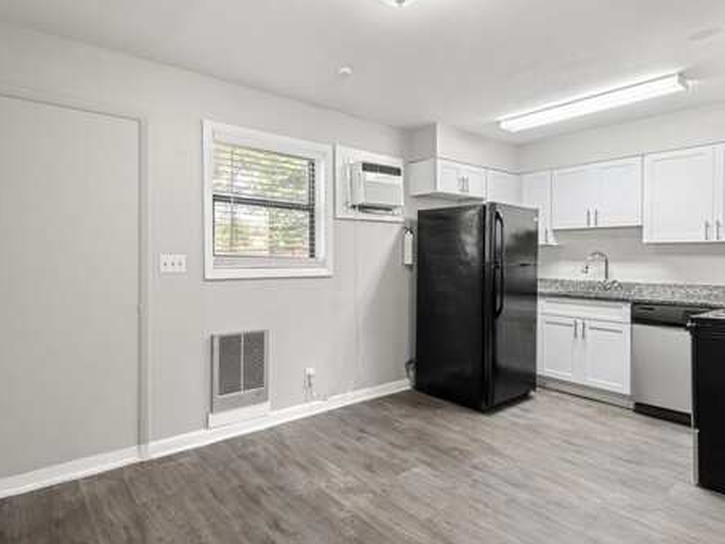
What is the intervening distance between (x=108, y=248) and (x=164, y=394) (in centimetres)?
100

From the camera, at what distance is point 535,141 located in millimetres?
4941

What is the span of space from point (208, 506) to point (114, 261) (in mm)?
1505

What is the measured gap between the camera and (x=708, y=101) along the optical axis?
12.2 feet

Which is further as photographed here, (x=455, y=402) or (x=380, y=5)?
(x=455, y=402)

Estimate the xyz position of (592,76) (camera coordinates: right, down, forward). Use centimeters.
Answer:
(159, -137, 314)

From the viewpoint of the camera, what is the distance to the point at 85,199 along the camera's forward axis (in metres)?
2.47

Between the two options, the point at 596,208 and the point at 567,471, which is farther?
the point at 596,208

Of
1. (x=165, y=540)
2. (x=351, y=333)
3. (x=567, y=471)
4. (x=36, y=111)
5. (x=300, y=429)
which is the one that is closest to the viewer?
(x=165, y=540)

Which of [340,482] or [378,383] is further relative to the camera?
[378,383]

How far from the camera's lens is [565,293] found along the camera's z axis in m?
4.37

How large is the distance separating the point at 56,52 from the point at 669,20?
133 inches

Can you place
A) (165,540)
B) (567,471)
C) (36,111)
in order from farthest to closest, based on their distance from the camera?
(567,471)
(36,111)
(165,540)

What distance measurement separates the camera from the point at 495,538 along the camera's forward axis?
2.05 meters

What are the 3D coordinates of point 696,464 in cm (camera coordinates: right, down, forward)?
(186, 108, 258)

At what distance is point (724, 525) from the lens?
7.23 ft

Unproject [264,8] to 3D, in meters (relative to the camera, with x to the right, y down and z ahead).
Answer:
(-0.51, -1.35, 2.21)

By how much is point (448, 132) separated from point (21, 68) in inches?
132

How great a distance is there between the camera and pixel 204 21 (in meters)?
2.31

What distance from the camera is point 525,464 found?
2794 mm

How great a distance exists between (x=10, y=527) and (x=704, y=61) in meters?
4.73

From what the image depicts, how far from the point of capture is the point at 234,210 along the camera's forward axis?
3.21 meters

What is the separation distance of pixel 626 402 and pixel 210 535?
352cm
